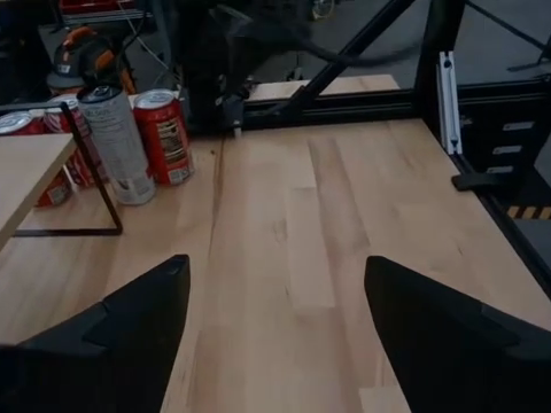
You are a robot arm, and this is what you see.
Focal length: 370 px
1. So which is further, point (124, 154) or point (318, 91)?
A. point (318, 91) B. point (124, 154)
A
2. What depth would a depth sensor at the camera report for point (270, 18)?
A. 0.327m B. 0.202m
A
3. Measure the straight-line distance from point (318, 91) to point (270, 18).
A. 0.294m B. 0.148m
A
